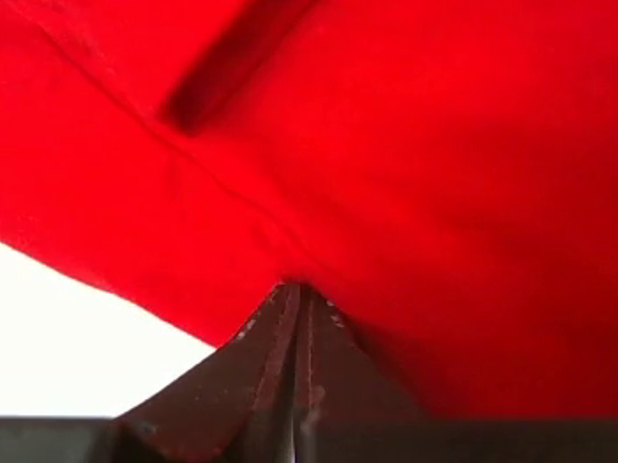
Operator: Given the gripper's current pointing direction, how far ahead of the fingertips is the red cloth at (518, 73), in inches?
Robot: 0.4 inches
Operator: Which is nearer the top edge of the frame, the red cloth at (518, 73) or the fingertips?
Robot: The red cloth at (518, 73)
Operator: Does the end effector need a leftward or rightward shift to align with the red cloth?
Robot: Right
